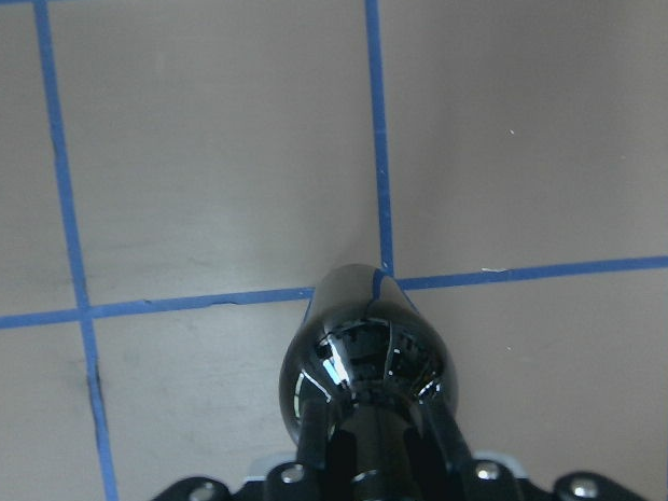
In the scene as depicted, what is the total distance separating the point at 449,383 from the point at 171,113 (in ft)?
0.95

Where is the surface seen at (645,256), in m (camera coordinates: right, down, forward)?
(0.254, 0.005, 0.403)

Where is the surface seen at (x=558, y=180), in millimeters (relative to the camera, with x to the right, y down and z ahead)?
(177, -55, 392)

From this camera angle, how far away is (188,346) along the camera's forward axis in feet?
1.31

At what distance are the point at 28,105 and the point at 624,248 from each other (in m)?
0.47

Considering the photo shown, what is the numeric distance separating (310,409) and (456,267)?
10.69 inches

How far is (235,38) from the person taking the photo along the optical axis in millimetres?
369

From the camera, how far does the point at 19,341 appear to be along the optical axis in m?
0.40

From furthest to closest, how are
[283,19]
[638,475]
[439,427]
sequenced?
1. [638,475]
2. [283,19]
3. [439,427]

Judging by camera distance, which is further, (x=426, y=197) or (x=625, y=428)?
(x=625, y=428)

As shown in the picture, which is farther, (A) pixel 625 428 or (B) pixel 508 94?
(A) pixel 625 428

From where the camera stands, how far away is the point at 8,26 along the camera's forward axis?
0.36 m

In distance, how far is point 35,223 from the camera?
383mm

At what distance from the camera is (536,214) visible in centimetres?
39.5

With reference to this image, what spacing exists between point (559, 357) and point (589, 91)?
21.4cm

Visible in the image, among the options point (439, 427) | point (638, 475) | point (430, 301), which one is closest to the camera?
point (439, 427)

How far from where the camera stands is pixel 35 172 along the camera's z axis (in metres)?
0.38

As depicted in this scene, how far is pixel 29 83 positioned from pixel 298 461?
373 millimetres

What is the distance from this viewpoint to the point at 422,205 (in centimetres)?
39.1

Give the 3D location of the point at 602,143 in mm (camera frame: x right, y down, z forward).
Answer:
(211, -84, 389)

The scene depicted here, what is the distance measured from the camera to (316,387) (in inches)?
7.05

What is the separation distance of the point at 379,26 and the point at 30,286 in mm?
334

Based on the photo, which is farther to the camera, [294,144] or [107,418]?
[107,418]
